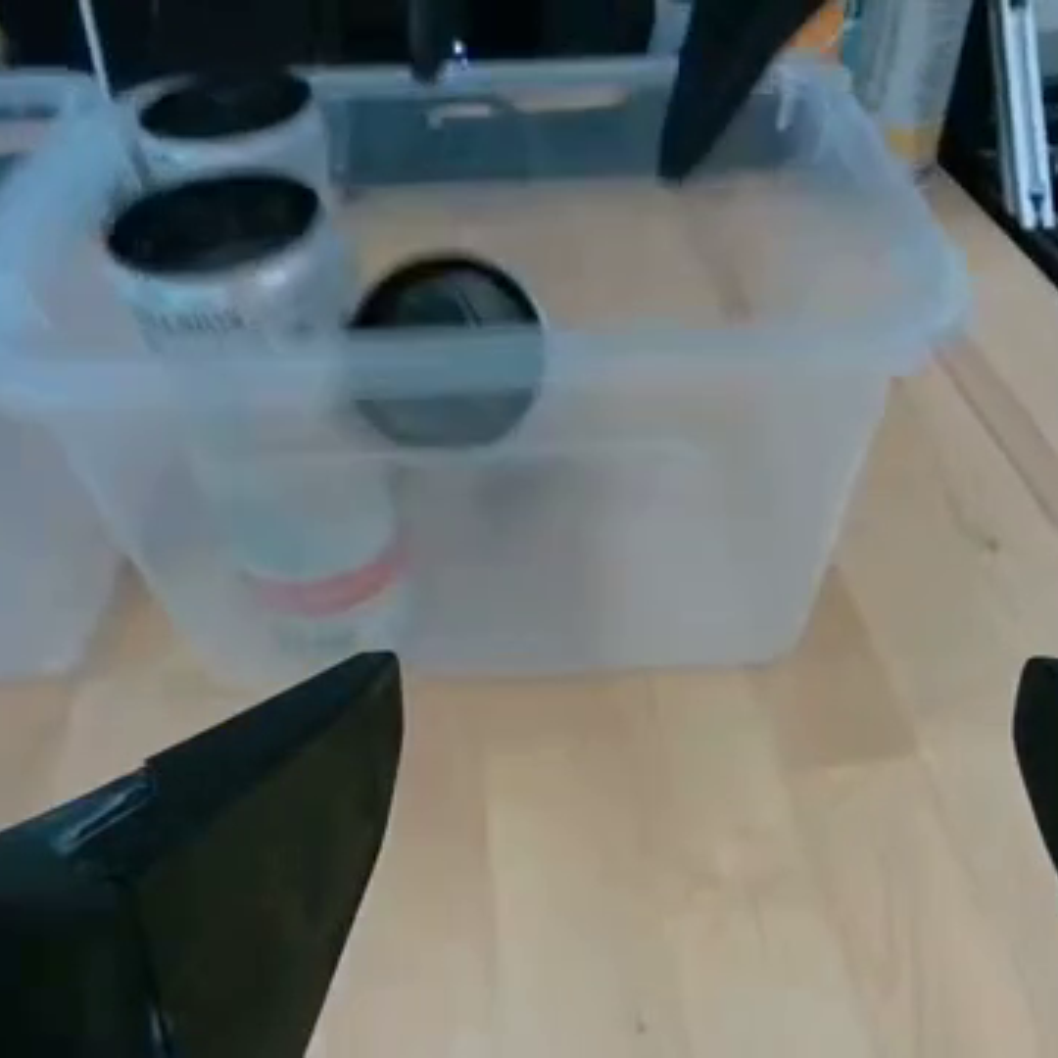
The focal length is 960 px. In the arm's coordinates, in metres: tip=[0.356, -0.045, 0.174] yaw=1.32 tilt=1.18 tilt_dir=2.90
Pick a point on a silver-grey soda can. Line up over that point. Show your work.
Silver-grey soda can: pixel (216, 121)
Where the gripper would land: below the picture
Offset right in the picture: about -0.129 m
Offset up in the picture: about 0.238 m
Picture right, in the arm's axes = (cos(yaw), sin(yaw)) = (cos(1.32), sin(1.32)) = (0.248, 0.969)
Picture up, in the arm's axes = (-sin(yaw), cos(yaw)) = (-0.969, 0.248)
Move = offset right * picture right + offset up * picture up = -0.129 * (0.248, 0.969) + 0.238 * (-0.969, 0.248) = (-0.263, -0.066) m
Goal = tip + move = (0.356, -0.045) + (-0.263, -0.066) = (0.093, -0.111) m
Length of the move = sqrt((-0.263)^2 + (-0.066)^2) = 0.271 m
Already lined up (within 0.02 m)? 0.271 >= 0.02, so no
